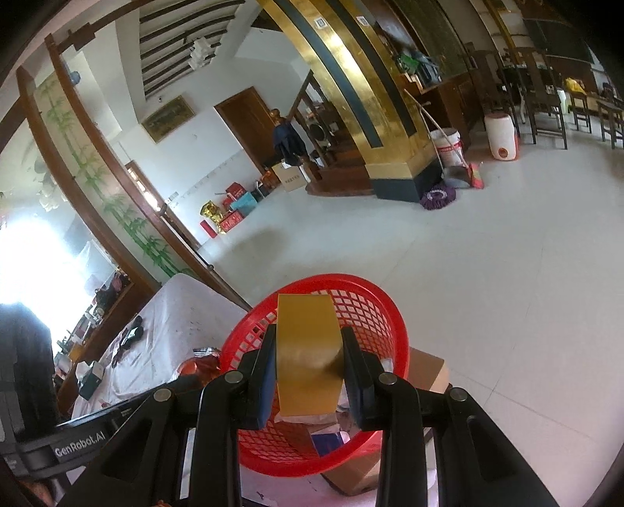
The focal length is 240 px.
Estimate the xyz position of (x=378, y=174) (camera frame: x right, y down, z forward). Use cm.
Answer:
(58.8, -78.1, 180.8)

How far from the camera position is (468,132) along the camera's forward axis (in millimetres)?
1832

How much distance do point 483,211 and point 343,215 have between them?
127.3 centimetres

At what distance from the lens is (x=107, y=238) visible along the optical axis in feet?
2.619

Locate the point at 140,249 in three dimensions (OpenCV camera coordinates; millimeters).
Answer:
(-843, -99, 1004)

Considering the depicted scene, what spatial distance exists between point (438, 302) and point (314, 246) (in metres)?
1.222

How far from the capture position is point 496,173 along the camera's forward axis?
1.381 m

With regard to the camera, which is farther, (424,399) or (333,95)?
(333,95)

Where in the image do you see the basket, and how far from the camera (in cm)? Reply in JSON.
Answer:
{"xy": [367, 289], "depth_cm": 23.1}

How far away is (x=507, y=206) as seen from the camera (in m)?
1.127

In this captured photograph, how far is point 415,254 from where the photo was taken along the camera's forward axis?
1.341 m

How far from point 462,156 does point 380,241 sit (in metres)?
1.092

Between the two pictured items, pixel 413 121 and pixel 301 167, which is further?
pixel 301 167

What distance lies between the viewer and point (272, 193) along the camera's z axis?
419.1 centimetres

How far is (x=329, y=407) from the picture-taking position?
10.6 centimetres

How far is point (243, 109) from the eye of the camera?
156.95 inches

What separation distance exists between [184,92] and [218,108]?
2.664 ft

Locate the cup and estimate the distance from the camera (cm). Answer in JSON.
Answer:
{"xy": [308, 351], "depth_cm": 9.6}

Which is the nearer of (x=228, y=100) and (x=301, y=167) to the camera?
(x=301, y=167)
